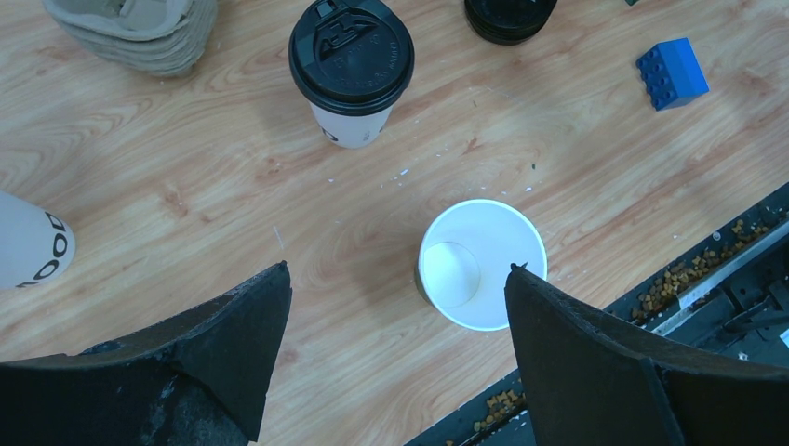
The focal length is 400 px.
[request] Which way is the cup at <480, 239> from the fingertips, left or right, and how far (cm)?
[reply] right: 7
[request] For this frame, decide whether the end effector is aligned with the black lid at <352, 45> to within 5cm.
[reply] Yep.
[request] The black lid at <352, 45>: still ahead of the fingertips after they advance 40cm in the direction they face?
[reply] Nope.
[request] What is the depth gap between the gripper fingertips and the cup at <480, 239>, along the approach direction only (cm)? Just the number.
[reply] 12
